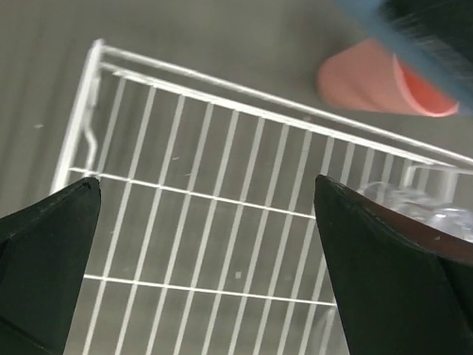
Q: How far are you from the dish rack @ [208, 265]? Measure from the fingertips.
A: Approx. 25.5cm.
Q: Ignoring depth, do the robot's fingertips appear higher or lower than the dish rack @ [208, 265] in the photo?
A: Higher.
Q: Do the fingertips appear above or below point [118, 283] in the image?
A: Above.
